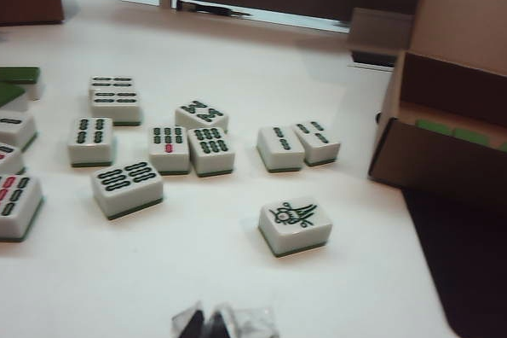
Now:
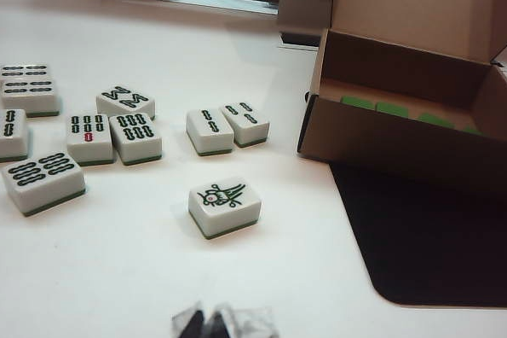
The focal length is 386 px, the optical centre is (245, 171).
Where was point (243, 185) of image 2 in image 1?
[314, 206]
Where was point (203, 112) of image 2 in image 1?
[275, 129]
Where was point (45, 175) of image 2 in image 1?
[130, 182]
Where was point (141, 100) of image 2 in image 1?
[216, 115]
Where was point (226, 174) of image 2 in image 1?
[296, 193]
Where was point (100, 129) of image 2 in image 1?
[179, 141]
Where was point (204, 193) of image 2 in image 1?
[275, 210]
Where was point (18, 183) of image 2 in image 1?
[106, 188]
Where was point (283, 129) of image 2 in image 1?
[353, 150]
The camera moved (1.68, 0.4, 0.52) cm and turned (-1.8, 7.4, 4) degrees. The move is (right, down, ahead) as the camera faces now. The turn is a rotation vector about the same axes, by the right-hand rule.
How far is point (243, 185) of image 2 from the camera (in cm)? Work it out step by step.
Match in image 1: (314, 206)
Lens distortion: small
Without the rotation = (314, 206) rotated by (1.8, -7.4, -4) degrees = (265, 190)
Parallax in x = 265 - 243 = 22 px
Pixels from centre = 265 - 245 = 20 px
Depth = (focal length * move right - pixels from centre * move ahead) / parallax = (386 * 1.68 - 20 * 0.52) / 22 = (648.48 - 10.4) / 22 = 638.08 / 22 = 29.0 cm
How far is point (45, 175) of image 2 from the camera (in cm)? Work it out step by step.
Match in image 1: (130, 182)
Lens distortion: small
Without the rotation = (130, 182) rotated by (1.8, -7.4, -4) degrees = (74, 180)
Parallax in x = 74 - 45 = 29 px
Pixels from centre = 74 - 245 = -171 px
Depth = (focal length * move right - pixels from centre * move ahead) / parallax = (386 * 1.68 - (-171) * 0.52) / 29 = (648.48 - (-88.92)) / 29 = 737.4 / 29 = 25.4 cm
